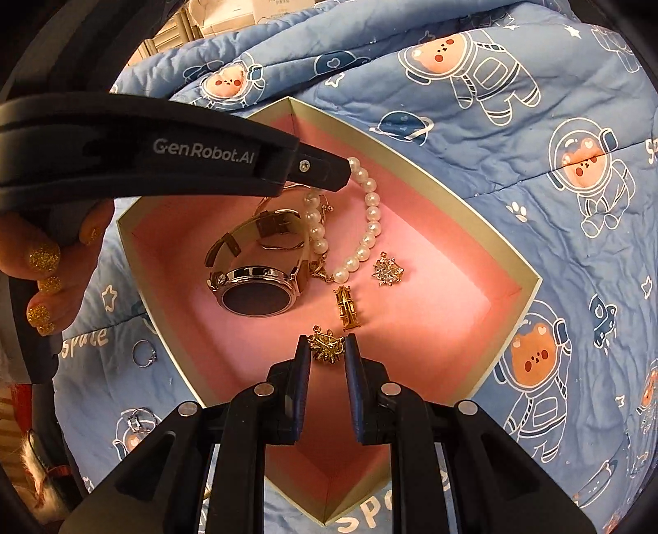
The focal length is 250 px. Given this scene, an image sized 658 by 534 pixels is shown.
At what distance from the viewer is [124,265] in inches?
6.01

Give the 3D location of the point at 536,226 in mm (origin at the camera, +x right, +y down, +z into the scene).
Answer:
(168, -41, 150)

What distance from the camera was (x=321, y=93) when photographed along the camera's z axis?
0.195 m

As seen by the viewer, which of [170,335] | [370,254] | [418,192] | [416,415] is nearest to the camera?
[416,415]

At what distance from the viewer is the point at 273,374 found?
0.088 meters

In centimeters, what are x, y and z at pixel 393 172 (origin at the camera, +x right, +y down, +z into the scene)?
(3.7, -6.0, 13.3)

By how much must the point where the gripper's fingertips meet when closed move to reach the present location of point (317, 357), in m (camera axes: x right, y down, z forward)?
(-0.007, 0.006, 0.001)

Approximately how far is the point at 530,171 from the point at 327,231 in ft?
0.575

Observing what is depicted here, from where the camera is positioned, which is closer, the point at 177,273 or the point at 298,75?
the point at 177,273

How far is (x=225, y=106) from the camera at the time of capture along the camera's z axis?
19.2 centimetres

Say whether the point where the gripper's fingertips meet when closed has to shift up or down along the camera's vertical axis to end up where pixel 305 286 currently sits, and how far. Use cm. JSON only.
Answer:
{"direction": "up", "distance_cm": 3.1}

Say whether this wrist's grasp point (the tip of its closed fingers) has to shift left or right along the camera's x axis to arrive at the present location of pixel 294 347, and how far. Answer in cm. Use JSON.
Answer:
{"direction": "left", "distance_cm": 2.0}

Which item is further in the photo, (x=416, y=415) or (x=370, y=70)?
(x=370, y=70)

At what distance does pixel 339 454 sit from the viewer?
0.112m

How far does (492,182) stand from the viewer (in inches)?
6.55

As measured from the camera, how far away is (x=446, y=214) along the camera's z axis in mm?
123

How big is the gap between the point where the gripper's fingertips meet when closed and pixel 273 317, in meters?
0.037

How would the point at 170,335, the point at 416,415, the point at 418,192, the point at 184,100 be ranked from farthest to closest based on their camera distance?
the point at 184,100 → the point at 418,192 → the point at 170,335 → the point at 416,415

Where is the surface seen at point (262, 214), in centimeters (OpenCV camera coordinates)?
(-4.0, -3.8, 14.6)

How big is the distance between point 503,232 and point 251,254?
7.01 inches

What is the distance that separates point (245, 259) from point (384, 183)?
100 mm

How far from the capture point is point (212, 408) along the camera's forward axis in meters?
0.069

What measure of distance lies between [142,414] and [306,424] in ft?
0.377

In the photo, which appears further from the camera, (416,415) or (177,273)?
(177,273)

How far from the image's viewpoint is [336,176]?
0.116 metres

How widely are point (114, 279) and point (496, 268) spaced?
0.266m

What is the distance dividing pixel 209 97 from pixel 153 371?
242mm
